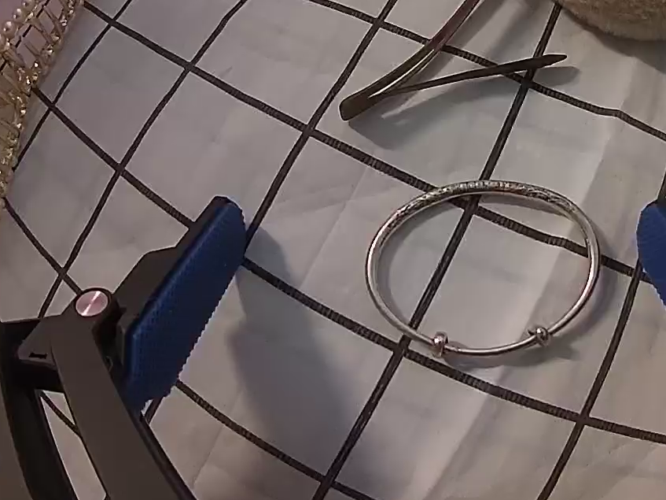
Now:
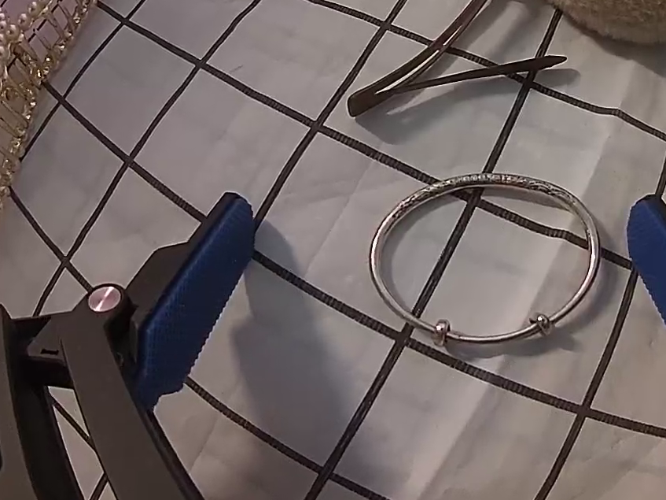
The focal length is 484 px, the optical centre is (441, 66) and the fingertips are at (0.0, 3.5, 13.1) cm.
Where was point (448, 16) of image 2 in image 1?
[444, 12]
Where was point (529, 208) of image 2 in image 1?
[528, 214]
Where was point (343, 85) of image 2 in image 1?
[335, 86]
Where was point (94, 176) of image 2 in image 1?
[87, 183]
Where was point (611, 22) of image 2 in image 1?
[612, 19]
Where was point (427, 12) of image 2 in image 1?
[421, 6]
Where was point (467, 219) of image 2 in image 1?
[465, 226]
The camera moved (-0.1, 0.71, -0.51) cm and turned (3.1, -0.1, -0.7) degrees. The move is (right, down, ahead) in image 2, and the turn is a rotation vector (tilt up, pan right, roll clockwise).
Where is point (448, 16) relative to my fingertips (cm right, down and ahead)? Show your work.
Match in image 1: (444, 12)
Lens distortion: small
With the camera's turn undone = (444, 12) rotated by (-3.1, 0.1, 0.7) degrees = (445, 38)
Disparity in y = 38 - 16 = 22 px
Pixels from centre = 38 - 66 = -28 px
Depth = (focal length * move down - pixels from centre * move ahead) / disparity = (484 * 0.71 - (-28) * (-0.51)) / 22 = (343.64 - 14.28) / 22 = 329.36 / 22 = 15.0 cm
Right of the camera = (x - centre x) * depth / focal length = (448 - 441) * 15.0 / 484 = 0.2 cm
Down from the camera = (y - centre y) * depth / focal length = (16 - 66) * 15.0 / 484 = -1.5 cm
From the fingertips = (right, down, depth) - fingertips = (0.2, -1.5, 15.0) - (0.0, 3.5, 13.1) = (0.2, -5.0, 1.9) cm
If I closed now, would that point be between the fingertips? no
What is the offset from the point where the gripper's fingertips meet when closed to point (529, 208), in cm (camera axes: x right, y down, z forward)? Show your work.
Match in image 1: (528, 214)
Lens distortion: small
With the camera's turn undone = (528, 214) rotated by (-3.1, 0.1, 0.7) degrees = (528, 244)
Disparity in y = 244 - 208 = 36 px
Pixels from centre = 244 - 66 = 178 px
Depth = (focal length * move down - pixels from centre * move ahead) / disparity = (484 * 0.71 - 178 * (-0.51)) / 36 = (343.64 - (-90.78)) / 36 = 434.42 / 36 = 12.1 cm
Right of the camera ~ 2.3 cm
Down from the camera ~ 3.7 cm
From the fingertips = (right, down, depth) - fingertips = (2.3, 3.7, 12.1) - (0.0, 3.5, 13.1) = (2.3, 0.2, -1.0) cm
If I closed now, would that point be between the fingertips? maybe
